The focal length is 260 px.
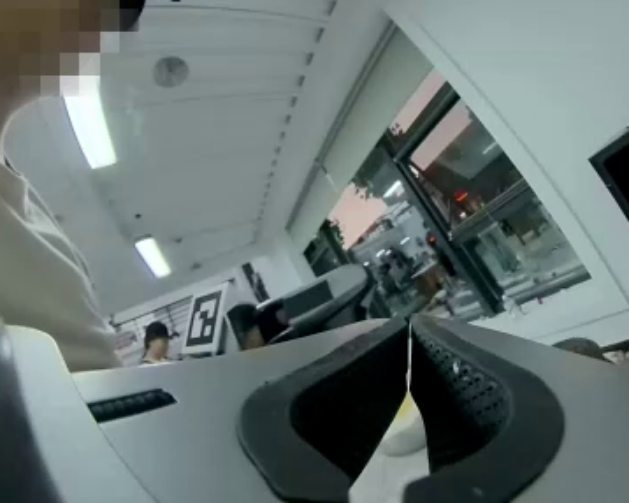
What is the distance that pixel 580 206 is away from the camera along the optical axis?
742mm

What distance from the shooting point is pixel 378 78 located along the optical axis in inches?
66.32

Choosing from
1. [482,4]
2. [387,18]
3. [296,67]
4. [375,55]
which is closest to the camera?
[482,4]

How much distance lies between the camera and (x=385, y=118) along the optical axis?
1792mm

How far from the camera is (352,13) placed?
4.517 feet

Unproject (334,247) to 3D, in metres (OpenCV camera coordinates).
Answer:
(0.240, -0.050, 3.307)

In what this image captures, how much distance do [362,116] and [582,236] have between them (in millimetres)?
1818

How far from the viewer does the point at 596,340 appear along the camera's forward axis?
0.86 m

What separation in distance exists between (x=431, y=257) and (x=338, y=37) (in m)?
1.92

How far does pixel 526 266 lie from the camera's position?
140.3 centimetres

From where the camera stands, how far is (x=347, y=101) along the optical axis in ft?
6.70

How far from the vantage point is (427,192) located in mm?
1839

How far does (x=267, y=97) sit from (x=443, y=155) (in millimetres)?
1602

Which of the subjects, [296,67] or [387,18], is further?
[296,67]

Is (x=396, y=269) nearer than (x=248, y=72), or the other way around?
(x=248, y=72)

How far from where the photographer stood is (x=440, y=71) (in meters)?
1.07

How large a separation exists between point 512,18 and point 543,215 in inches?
43.57

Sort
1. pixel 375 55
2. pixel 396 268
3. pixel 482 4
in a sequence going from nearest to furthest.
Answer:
pixel 482 4 → pixel 375 55 → pixel 396 268

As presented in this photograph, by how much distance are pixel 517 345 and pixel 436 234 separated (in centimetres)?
193.2

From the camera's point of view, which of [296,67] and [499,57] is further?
[296,67]

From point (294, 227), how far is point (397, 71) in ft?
9.19

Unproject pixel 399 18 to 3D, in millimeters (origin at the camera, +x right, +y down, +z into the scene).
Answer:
(410, -1359, 1131)

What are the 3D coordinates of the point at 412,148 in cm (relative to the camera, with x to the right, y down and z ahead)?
(70.2, -76.0, 178.0)
